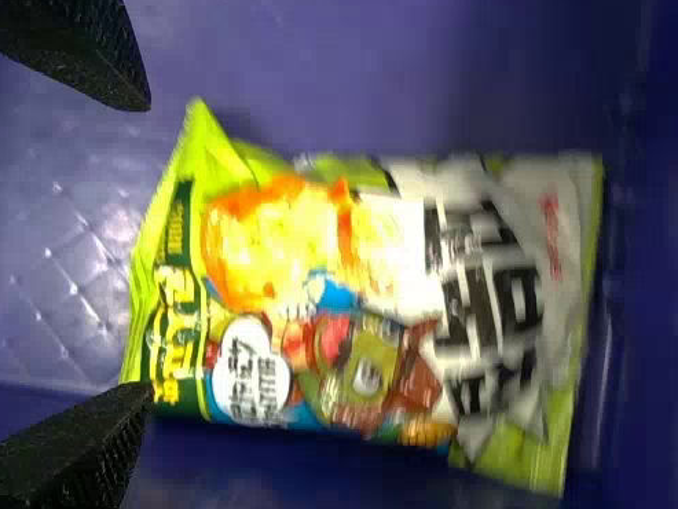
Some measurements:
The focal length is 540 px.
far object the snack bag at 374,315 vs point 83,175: point 83,175
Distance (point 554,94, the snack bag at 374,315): 164 millimeters
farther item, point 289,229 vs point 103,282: point 103,282
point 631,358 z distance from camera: 268 millimeters
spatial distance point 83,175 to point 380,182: 178 millimeters
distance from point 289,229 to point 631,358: 184 millimeters
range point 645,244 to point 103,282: 295 millimeters
